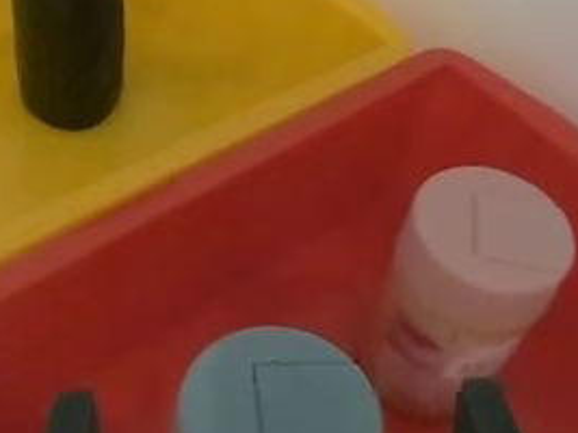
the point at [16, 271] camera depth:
23.7 cm
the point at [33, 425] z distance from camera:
27.6 cm
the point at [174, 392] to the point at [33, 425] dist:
4.8 cm
